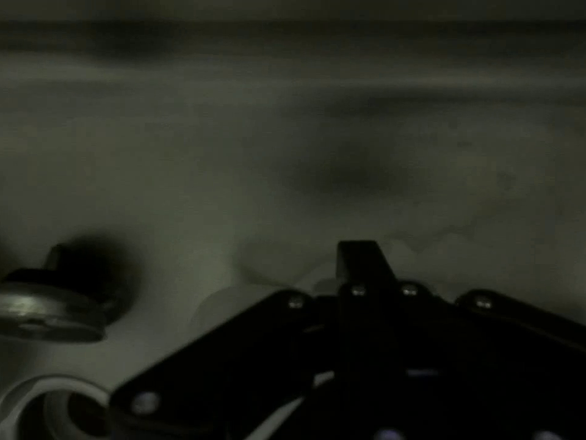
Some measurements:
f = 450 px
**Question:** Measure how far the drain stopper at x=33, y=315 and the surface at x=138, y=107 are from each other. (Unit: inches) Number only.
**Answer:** 4.7

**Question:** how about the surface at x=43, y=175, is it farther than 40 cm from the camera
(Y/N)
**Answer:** N

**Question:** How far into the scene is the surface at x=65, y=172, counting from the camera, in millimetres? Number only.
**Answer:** 255

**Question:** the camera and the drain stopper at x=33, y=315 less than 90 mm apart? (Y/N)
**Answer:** N

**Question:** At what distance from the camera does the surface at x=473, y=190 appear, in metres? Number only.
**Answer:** 0.242

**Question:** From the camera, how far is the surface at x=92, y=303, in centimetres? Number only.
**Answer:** 23.9

